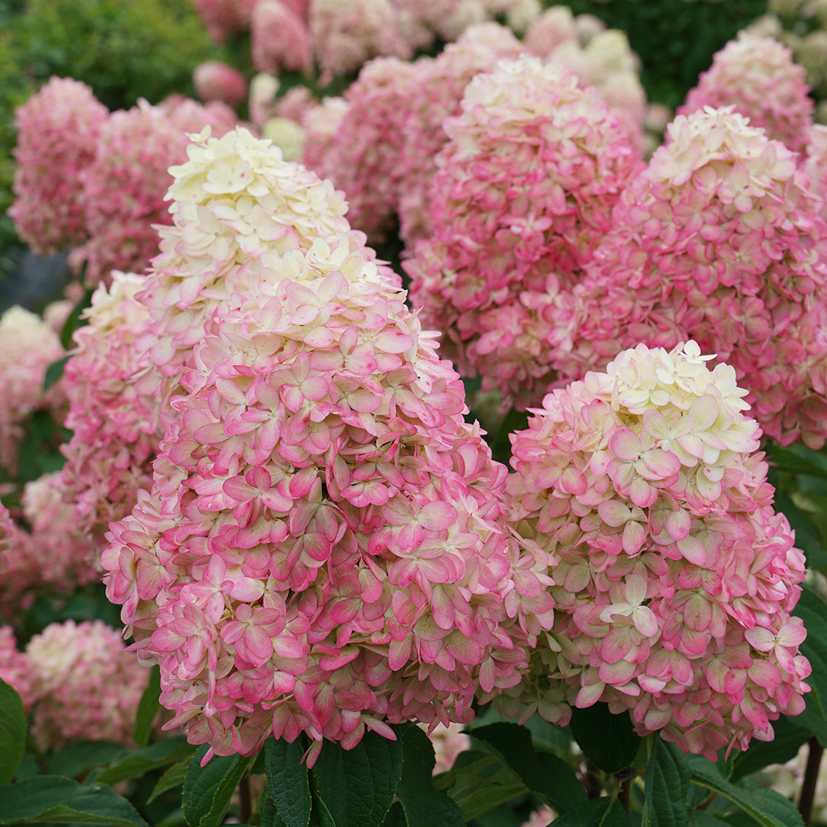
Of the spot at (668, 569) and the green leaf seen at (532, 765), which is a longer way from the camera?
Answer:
The green leaf seen at (532, 765).
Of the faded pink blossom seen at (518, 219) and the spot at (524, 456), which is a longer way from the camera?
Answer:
The faded pink blossom seen at (518, 219).
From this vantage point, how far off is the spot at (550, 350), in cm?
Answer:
About 67.2 centimeters.
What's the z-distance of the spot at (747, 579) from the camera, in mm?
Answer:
About 514 millimeters.
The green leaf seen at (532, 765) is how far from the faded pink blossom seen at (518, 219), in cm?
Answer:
About 26.1 centimeters.
